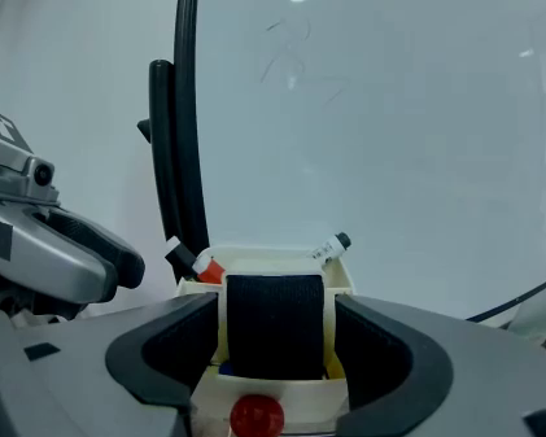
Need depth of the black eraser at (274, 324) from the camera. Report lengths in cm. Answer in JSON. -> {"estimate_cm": 10.0}
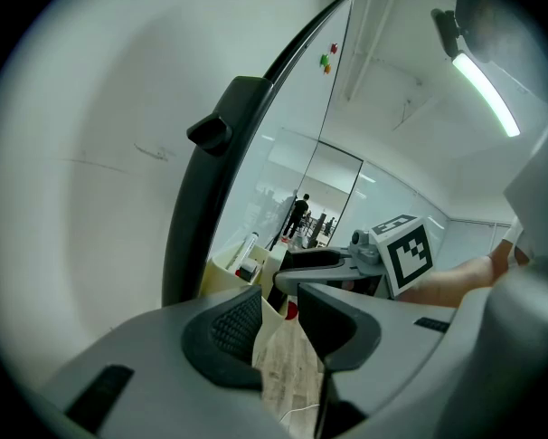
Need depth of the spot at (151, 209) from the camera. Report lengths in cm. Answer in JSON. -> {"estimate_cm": 37.7}
